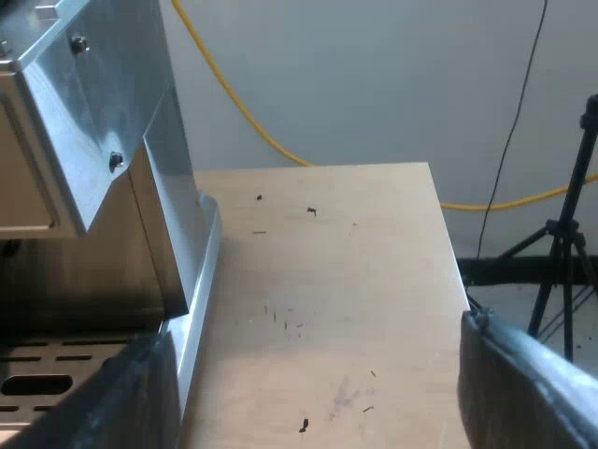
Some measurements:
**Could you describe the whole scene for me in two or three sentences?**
A light wooden surface with dark marks on it fills the middle of the view, and a silver metal machine with a slotted tray stands on the left. Behind the table is a pale wall with a yellow cable and a thin dark cord hanging in front of it, and a black tripod stands on the right. Blurry dark shapes, likely the gripper's fingers, reach in at the lower left and lower right.

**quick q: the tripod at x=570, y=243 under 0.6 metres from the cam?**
no

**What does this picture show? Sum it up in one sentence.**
A shiny metal machine with a slotted tray sits at the left of a light wooden tabletop, with a black tripod standing behind it to the right and dark gripper parts blurred at the bottom edges.

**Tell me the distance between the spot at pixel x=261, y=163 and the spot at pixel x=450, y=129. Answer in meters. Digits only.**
0.47

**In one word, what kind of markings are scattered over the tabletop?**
Scuffs

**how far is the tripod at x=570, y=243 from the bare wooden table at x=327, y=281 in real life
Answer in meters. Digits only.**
0.82

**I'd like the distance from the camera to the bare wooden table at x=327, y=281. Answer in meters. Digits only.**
0.62

